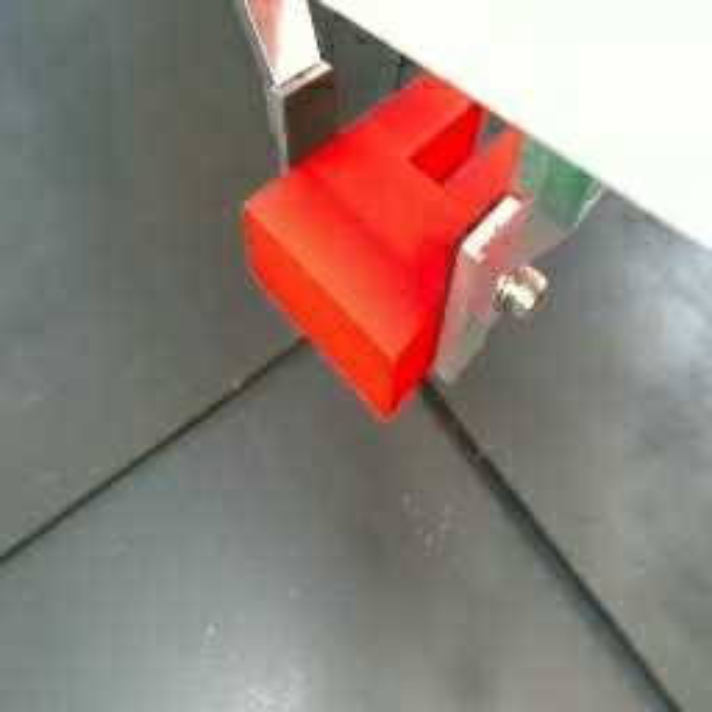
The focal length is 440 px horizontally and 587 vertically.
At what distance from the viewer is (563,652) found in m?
0.23

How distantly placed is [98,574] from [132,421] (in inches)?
2.55

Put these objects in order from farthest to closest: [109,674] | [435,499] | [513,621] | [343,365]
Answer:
1. [435,499]
2. [513,621]
3. [109,674]
4. [343,365]

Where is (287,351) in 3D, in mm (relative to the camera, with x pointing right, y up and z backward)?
(-42, 4, -304)

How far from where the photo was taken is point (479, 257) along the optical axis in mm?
107

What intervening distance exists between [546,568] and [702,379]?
0.11 metres

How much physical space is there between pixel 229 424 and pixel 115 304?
8.6cm

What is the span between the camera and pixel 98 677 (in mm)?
217

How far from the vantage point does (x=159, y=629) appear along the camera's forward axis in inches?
8.97

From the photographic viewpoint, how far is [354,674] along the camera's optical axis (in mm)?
225

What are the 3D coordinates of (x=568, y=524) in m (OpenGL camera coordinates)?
(0.125, -0.070, -0.245)

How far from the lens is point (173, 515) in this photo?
254mm

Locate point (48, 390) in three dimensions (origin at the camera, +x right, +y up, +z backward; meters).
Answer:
(-0.162, -0.013, -0.233)

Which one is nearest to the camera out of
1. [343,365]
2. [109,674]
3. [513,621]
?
[343,365]

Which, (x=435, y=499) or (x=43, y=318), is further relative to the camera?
(x=435, y=499)

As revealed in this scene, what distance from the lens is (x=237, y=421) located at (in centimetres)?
28.2

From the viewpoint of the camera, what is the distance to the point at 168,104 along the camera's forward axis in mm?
244

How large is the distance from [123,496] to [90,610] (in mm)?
48

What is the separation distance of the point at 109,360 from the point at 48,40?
12.4 centimetres

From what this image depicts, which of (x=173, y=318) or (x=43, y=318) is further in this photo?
(x=173, y=318)

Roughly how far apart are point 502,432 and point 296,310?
6.62 inches

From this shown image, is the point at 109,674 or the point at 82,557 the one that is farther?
the point at 82,557

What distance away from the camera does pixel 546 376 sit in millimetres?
255
